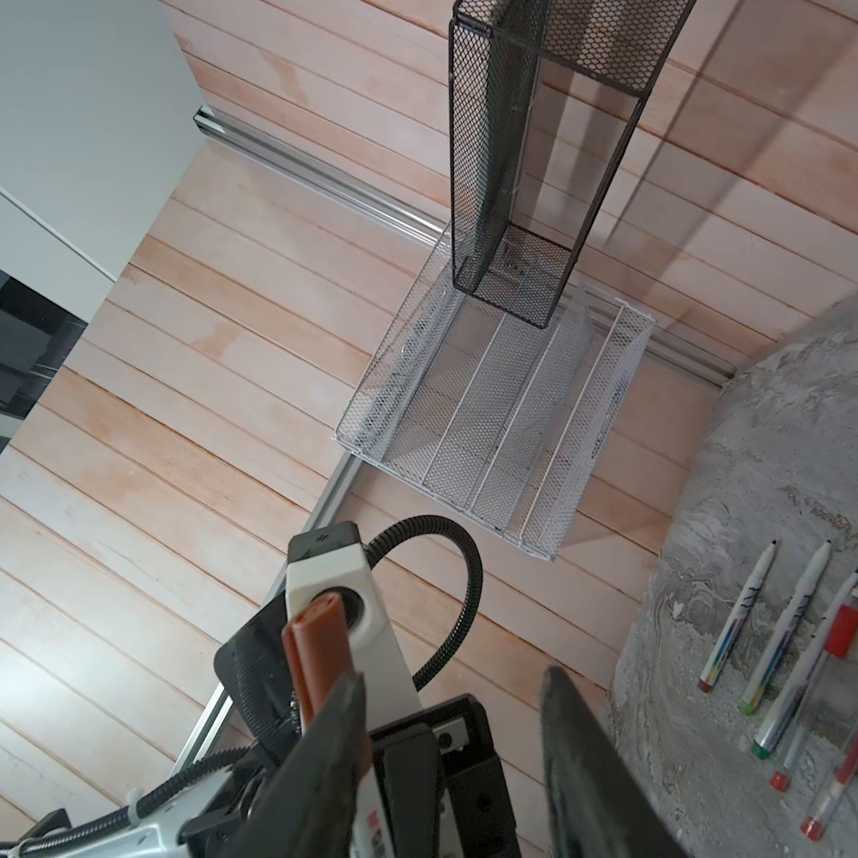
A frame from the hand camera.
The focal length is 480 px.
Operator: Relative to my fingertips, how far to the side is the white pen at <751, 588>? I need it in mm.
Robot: The horizontal offset in the image from the tool tip to the white pen at <751, 588> is 251mm to the right.
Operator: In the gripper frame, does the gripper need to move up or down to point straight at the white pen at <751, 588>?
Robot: To aim directly at the white pen at <751, 588>, the end effector must shift, in its own frame, down.
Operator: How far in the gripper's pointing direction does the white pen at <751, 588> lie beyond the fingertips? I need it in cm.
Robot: In the gripper's forward direction, the gap from the tips to the white pen at <751, 588> measures 24.6cm.
